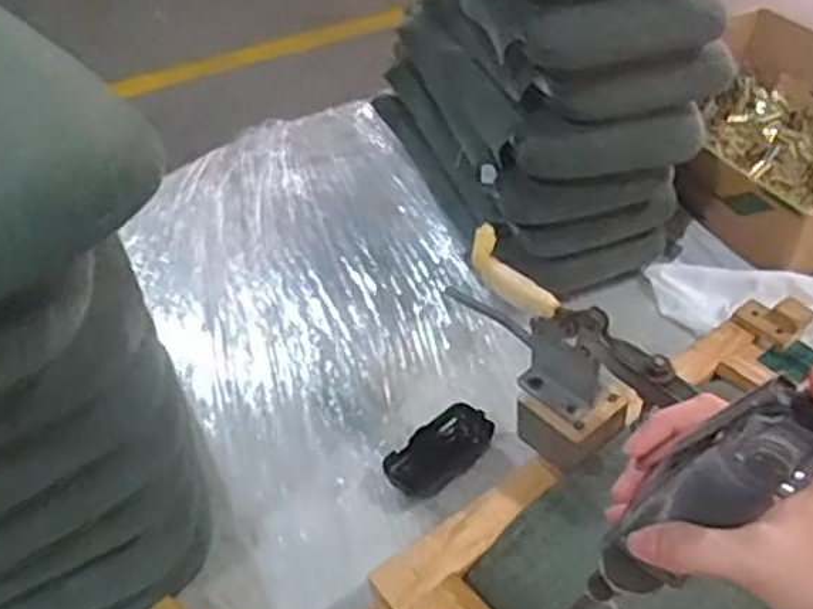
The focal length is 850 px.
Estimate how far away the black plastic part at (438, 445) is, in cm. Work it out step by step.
Endpoints: (395, 488), (485, 413)
Physical size ~ 11.0 cm
Apparent size = sqrt((485 - 395)**2 + (488 - 413)**2) = 117 px
Distance from the camera = focal length * physical size / apparent size = 850 * 11.0 / 117 = 79.9 cm
